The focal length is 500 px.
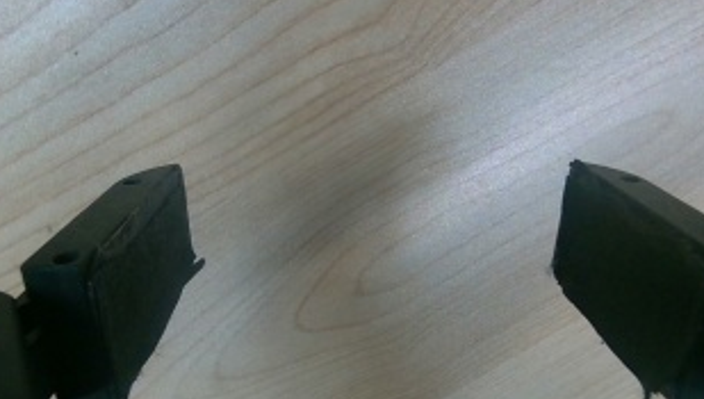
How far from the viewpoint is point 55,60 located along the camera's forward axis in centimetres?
13.0

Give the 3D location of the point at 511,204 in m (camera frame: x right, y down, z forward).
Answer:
(0.047, 0.001, 0.148)

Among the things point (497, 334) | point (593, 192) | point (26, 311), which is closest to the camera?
point (26, 311)

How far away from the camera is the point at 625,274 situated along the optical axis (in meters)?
0.09

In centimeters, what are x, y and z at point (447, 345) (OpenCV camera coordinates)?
(3.0, 4.6, 15.6)

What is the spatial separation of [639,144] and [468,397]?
94 mm

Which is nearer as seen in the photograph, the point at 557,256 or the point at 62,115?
the point at 557,256

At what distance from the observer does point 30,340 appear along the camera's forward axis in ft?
0.22

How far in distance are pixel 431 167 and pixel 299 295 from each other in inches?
2.15

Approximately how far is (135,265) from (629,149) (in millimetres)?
137

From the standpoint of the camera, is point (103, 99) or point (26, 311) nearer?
point (26, 311)

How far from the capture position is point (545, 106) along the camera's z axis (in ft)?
0.47

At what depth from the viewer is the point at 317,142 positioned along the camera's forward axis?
14.0 cm

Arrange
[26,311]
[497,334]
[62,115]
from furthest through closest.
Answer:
[497,334], [62,115], [26,311]

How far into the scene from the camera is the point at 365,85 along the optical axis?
0.451 feet

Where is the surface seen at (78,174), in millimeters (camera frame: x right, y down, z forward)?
(-77, -7, 136)

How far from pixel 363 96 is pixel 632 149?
81mm

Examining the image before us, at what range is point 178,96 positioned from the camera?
134 millimetres

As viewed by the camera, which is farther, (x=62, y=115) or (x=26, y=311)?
(x=62, y=115)

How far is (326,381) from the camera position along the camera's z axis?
15.6 cm

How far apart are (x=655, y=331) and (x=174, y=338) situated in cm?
12.6

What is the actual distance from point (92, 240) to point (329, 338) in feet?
0.30

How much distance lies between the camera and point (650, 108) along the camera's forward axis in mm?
145
